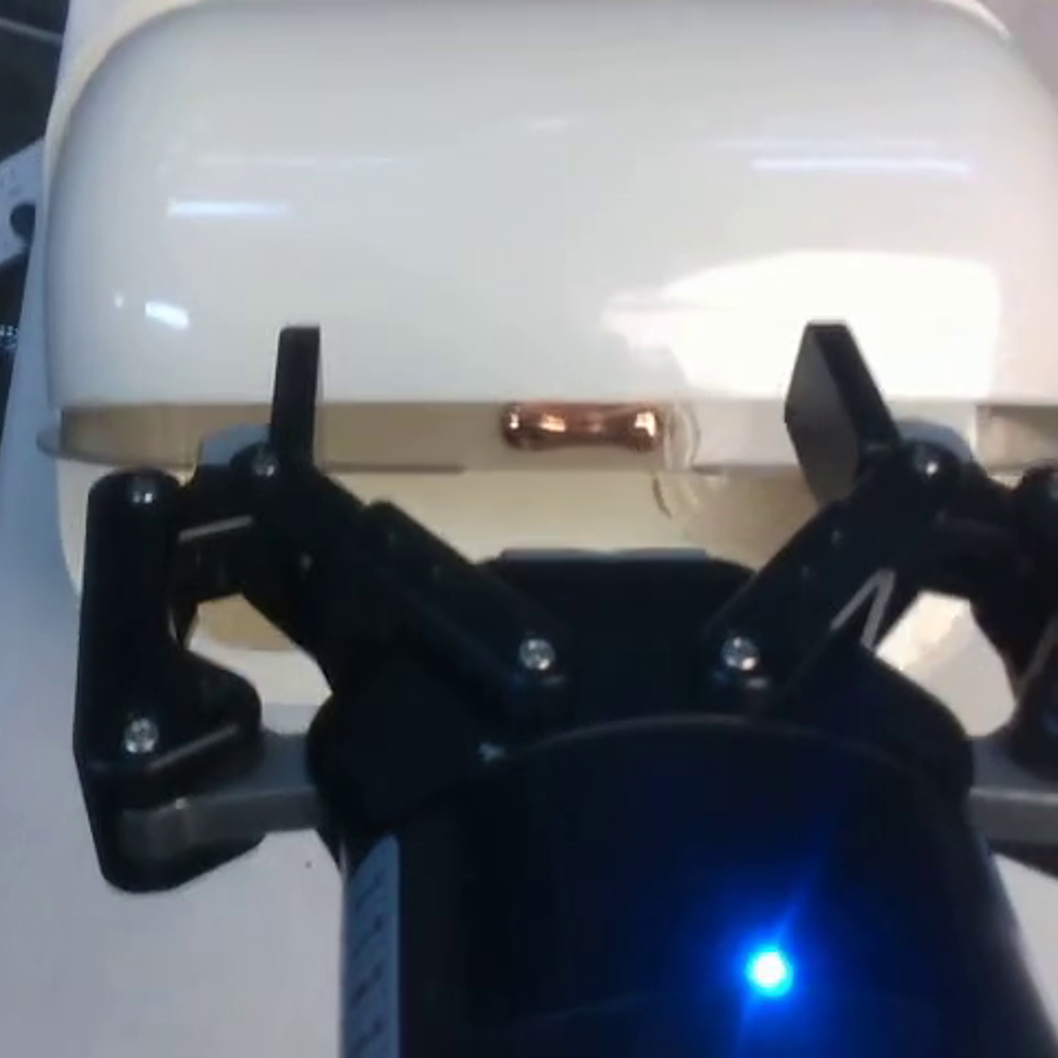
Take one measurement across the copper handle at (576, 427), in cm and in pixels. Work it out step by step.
True size ≈ 4.3 cm
Edge pixels: (501, 427), (664, 427)
Apparent size = 664 - 501 = 163 px
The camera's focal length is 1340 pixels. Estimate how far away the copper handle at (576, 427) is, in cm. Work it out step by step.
Distance from the camera = focal length · true size / apparent size = 1340 · 4.3 / 163 = 35.3 cm
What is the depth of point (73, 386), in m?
0.378
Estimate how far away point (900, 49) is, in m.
0.362
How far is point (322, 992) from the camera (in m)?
0.680
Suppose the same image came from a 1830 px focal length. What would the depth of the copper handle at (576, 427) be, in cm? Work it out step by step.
Distance from the camera = focal length · true size / apparent size = 1830 · 4.3 / 163 = 48.3 cm
